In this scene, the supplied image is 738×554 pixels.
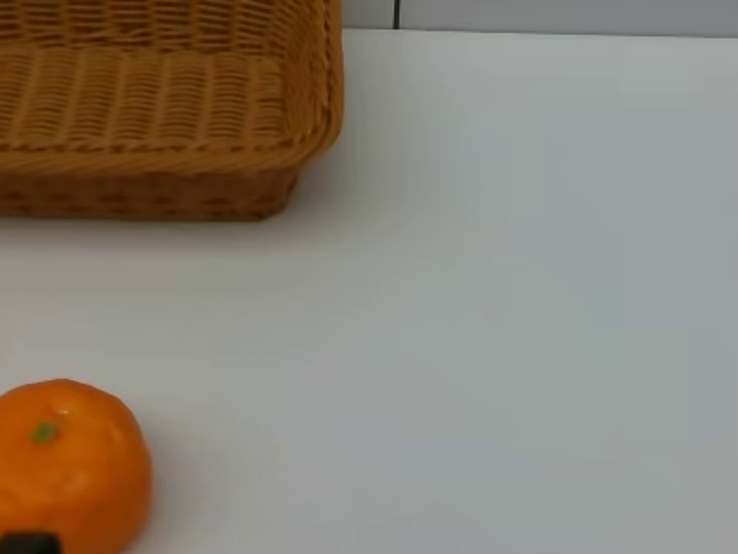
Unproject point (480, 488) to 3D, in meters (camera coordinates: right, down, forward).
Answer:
(0.045, 0.087, 0.430)

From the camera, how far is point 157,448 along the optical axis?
440 mm

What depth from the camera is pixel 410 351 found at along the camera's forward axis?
0.481 meters

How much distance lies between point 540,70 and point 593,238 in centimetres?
14.6

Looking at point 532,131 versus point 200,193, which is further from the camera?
point 532,131

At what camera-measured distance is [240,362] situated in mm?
474

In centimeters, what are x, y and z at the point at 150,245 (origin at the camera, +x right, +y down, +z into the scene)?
(-10.7, -1.5, 52.3)

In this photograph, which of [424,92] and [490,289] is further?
[424,92]

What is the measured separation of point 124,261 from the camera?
0.515 metres

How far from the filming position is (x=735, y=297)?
1.675 ft

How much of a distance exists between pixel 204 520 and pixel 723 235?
30.0 cm

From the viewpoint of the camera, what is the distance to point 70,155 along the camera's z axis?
1.546ft

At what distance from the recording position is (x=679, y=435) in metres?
0.452

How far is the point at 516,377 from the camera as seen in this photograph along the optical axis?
47.2cm

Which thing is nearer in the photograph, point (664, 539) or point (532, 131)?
point (664, 539)

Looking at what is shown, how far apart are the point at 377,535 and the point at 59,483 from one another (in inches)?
4.79

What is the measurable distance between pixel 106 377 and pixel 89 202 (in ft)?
0.316

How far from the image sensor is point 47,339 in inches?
18.86

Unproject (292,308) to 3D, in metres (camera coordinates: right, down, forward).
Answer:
(-0.036, 0.015, 0.497)

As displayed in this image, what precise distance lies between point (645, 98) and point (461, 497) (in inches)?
11.90

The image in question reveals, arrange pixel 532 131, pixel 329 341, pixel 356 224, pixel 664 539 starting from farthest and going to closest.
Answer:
1. pixel 532 131
2. pixel 356 224
3. pixel 329 341
4. pixel 664 539

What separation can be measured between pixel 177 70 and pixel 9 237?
148 mm

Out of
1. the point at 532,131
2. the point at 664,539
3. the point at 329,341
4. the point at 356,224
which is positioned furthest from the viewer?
the point at 532,131
